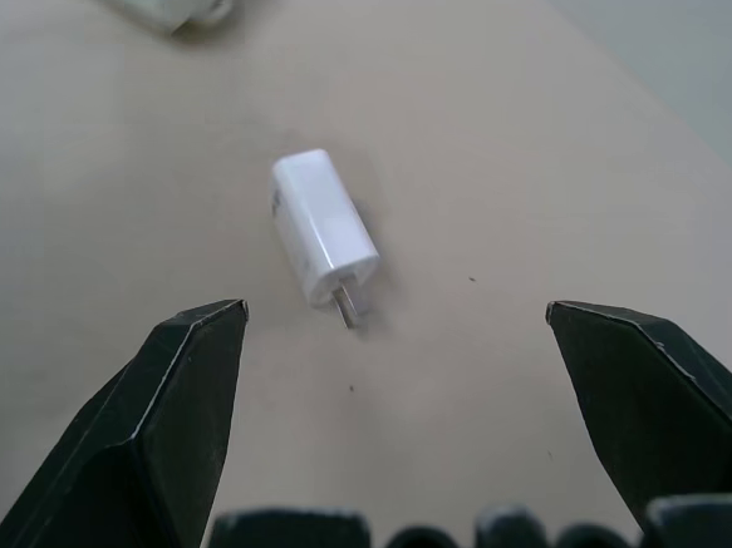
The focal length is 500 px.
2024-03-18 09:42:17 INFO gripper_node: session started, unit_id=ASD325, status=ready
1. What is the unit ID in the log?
The unit ID in the log is ASD325.
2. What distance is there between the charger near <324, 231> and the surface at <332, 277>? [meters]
roughly 0.017 m
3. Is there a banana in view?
No, there is no banana in view.
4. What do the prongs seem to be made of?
The prongs seem to be made of metal.
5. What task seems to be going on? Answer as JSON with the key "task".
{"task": "picking up a small object from a flat surface"}
